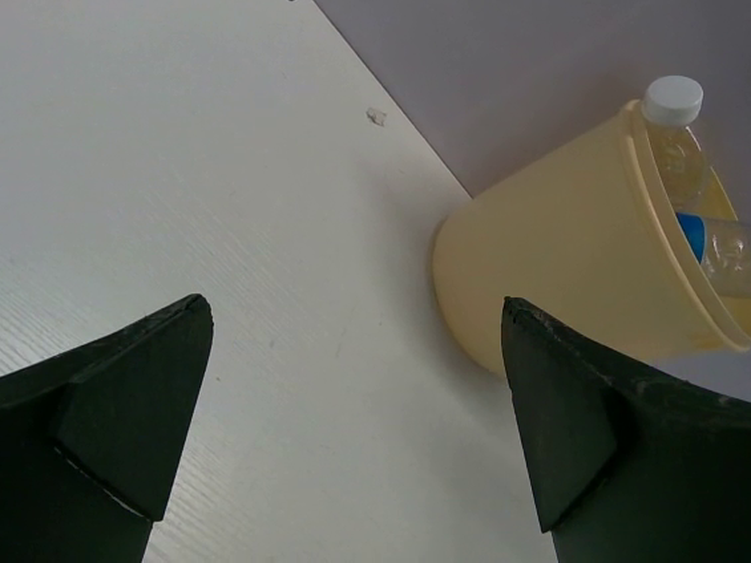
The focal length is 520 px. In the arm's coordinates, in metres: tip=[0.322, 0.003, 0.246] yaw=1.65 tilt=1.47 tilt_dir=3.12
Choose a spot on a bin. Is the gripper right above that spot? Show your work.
Bin: at (578, 237)
Where the gripper would land: (82, 429)
Error right in the picture ≈ 0.271 m
Error up in the picture ≈ 0.163 m
Picture right, in the arm's axes = (cos(yaw), sin(yaw)) = (cos(1.65), sin(1.65)) = (-0.079, 0.997)
Picture up, in the arm's axes = (-sin(yaw), cos(yaw)) = (-0.997, -0.079)
Move = error right * picture right + error up * picture up = 0.271 * (-0.079, 0.997) + 0.163 * (-0.997, -0.079) = (-0.184, 0.257) m
Target = tip + move = (0.322, 0.003) + (-0.184, 0.257) = (0.138, 0.260) m
Length of the move = sqrt((-0.184)^2 + 0.257^2) = 0.316 m
Lined up (within 0.02 m)? 0.316 >= 0.02, so no
